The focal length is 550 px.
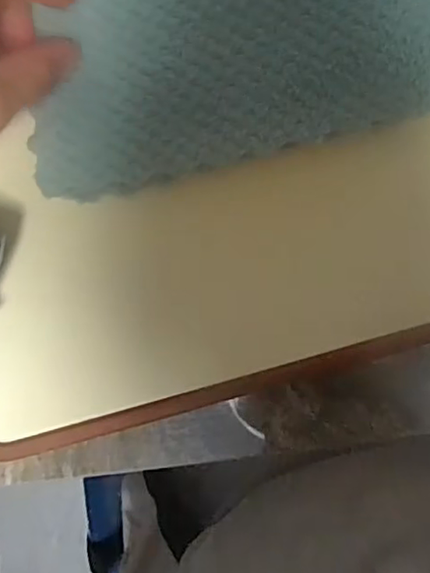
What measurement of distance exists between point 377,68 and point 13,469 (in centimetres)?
23.8

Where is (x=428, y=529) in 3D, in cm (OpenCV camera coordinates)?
(11.0, 11.9, 31.7)

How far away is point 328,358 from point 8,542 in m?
1.070

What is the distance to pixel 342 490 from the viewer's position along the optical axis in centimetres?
35.0

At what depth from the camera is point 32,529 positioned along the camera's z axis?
1.156 m

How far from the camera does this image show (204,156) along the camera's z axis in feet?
0.715

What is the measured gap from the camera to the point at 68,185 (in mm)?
225

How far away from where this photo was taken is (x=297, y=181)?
0.219 m

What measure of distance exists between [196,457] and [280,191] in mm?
128

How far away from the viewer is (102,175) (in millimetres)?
223

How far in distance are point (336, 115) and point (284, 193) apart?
0.123ft

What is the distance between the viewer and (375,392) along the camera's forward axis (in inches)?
10.14

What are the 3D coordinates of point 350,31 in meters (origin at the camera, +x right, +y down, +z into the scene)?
(0.054, -0.101, 0.202)

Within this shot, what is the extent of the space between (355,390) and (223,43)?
0.528 ft

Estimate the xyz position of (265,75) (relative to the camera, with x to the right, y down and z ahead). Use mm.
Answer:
(20, -85, 209)

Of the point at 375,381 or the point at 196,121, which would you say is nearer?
the point at 196,121

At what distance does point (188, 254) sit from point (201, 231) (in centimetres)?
1.2

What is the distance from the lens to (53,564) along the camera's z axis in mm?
1152

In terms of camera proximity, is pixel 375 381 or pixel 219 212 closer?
pixel 219 212

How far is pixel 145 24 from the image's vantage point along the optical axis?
0.677 ft
